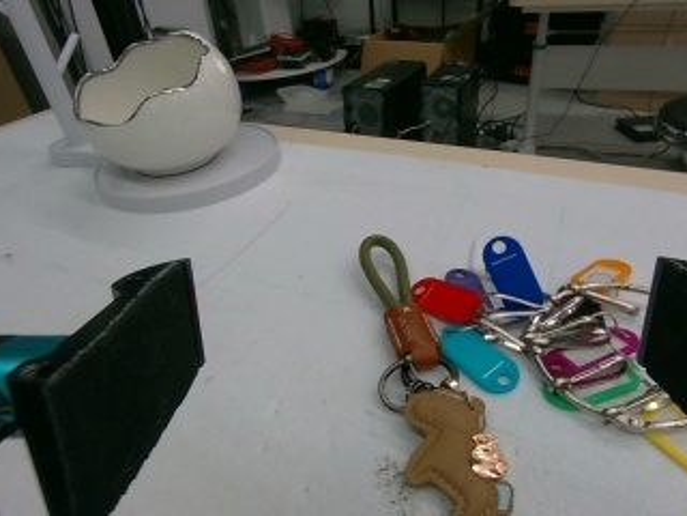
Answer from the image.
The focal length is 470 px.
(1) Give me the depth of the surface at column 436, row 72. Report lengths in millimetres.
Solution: 1748 millimetres
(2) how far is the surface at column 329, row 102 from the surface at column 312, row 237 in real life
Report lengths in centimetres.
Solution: 243.6 centimetres
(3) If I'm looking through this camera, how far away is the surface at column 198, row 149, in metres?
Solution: 0.394 metres
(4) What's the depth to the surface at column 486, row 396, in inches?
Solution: 8.4 inches
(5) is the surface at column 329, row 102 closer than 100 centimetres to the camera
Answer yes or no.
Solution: No
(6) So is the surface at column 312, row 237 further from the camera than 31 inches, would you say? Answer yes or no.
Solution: No
